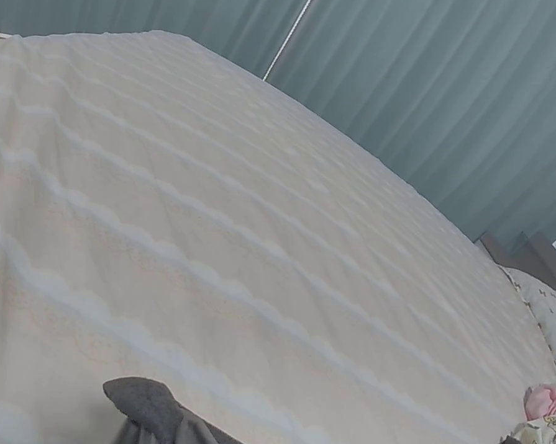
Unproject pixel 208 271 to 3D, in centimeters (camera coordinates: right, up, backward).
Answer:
(-5.1, -3.7, -23.6)

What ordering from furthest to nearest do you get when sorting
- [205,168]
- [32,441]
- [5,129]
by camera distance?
[205,168], [5,129], [32,441]

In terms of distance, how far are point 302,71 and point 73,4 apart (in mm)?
1101

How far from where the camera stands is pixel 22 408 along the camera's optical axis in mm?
95

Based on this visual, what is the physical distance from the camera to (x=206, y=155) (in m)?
0.38

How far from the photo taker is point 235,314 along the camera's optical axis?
22.3cm

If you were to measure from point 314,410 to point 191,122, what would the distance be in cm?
37.6

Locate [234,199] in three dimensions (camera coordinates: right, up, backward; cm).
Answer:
(-4.4, 2.4, -34.0)

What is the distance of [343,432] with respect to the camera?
21.1 centimetres

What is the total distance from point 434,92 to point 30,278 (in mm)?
1536

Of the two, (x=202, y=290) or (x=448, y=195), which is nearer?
(x=202, y=290)

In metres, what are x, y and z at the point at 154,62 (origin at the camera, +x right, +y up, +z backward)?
(-0.224, 0.324, -0.576)

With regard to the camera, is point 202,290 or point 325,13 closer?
point 202,290

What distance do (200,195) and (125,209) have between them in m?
0.09

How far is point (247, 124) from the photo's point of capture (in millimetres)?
563

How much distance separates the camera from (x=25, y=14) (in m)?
1.16

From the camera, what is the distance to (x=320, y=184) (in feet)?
1.79

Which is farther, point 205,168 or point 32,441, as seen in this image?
point 205,168

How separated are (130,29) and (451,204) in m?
1.68

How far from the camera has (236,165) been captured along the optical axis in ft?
1.32

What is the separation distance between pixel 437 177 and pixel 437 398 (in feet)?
4.48

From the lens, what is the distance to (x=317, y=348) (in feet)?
0.83

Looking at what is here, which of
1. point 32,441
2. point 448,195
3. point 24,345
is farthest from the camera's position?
point 448,195
